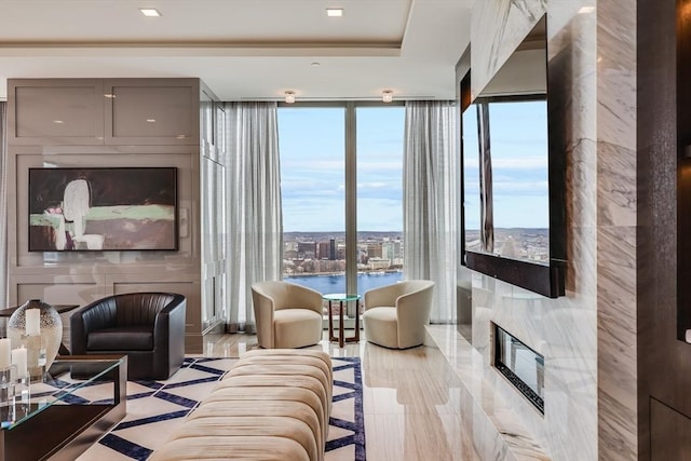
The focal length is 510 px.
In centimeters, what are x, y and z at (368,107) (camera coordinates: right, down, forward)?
(29, -152, 625)

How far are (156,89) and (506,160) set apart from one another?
4.01 meters

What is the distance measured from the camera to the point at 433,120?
6.10 meters

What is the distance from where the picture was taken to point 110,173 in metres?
5.15

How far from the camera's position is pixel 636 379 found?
5.28 feet

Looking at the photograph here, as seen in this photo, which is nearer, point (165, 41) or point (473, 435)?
point (473, 435)

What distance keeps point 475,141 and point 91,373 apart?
2716mm

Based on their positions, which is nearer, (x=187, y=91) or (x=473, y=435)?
(x=473, y=435)

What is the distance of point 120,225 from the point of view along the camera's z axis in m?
5.14

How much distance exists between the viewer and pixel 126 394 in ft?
12.1

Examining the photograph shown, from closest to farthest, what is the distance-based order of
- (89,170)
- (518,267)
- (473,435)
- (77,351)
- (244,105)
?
1. (518,267)
2. (473,435)
3. (77,351)
4. (89,170)
5. (244,105)

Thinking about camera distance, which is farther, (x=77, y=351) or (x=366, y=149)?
(x=366, y=149)

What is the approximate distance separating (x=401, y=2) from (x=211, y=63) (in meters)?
1.92

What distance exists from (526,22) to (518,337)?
155 cm

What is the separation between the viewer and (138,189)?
16.9 ft

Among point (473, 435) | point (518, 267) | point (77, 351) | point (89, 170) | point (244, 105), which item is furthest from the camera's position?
point (244, 105)

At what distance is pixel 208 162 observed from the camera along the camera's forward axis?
5496 millimetres

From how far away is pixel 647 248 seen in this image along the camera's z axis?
1592 mm

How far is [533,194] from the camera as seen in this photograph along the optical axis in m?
2.18

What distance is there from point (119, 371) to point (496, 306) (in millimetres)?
2387

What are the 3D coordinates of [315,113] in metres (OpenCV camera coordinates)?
(-0.37, -1.44, 6.27)

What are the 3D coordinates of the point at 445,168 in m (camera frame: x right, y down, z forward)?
(1.20, -0.74, 6.11)

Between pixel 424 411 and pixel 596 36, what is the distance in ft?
8.46
